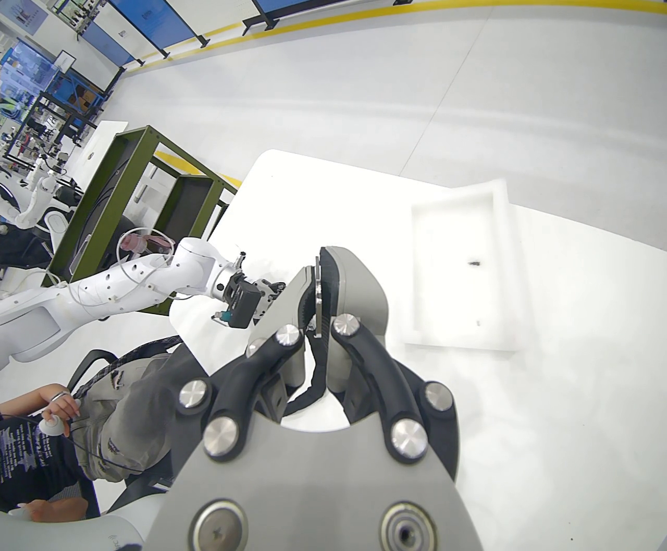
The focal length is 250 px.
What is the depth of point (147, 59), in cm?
435.3
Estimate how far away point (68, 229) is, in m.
0.987
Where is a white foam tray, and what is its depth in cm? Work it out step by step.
Pixel: (459, 303)
Endpoints: (465, 347), (475, 185)
Size in the image = sqrt((475 - 465)^2 + (347 - 185)^2) = 162 px
Real size: about 25.2 cm
Depth = focal length * real size / size in the image = 250 * 25.2 / 162 = 38.9 cm
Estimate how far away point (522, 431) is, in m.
0.306
